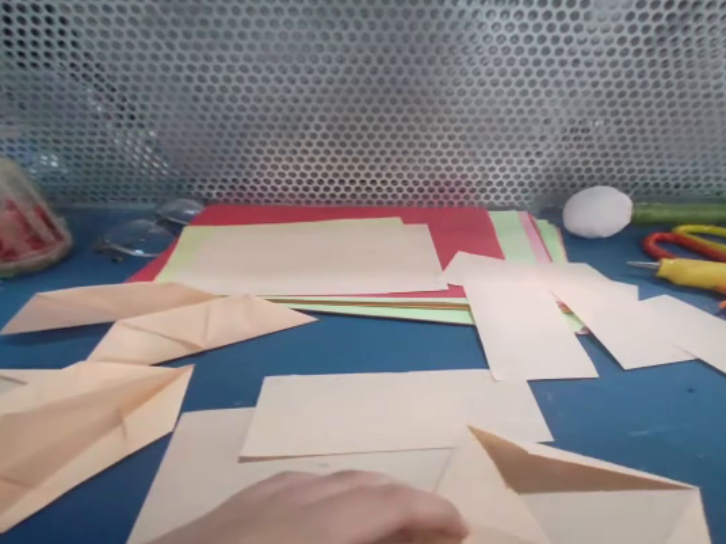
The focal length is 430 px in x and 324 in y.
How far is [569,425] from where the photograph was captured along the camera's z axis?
196 mm

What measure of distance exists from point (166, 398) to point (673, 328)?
31.5 centimetres

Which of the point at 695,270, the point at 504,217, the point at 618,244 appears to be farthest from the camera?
the point at 504,217

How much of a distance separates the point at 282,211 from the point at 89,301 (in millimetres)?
235

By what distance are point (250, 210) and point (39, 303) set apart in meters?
0.238

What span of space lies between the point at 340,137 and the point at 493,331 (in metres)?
0.387

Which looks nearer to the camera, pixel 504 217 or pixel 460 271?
pixel 460 271

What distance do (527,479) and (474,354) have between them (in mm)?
100

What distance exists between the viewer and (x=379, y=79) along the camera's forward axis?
0.497m

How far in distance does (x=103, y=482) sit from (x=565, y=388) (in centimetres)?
23.3

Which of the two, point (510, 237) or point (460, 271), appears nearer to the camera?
point (460, 271)

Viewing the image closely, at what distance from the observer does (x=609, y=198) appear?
0.379 meters

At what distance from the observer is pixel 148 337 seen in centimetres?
26.4

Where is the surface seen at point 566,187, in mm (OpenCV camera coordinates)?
(253, -138, 531)

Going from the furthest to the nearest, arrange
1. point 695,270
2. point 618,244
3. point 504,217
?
point 504,217 → point 618,244 → point 695,270

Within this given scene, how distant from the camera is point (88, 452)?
0.204 meters

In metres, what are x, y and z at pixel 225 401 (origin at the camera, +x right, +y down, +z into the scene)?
(-0.074, 0.093, 0.232)

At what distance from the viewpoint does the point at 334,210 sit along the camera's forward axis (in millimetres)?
478

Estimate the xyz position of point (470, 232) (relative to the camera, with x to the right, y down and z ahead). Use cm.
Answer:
(10.4, -4.9, 41.3)

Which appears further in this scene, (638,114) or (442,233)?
(638,114)

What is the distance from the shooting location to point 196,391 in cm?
24.1

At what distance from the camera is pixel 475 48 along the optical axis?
1.527 feet

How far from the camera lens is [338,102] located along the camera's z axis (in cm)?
51.5
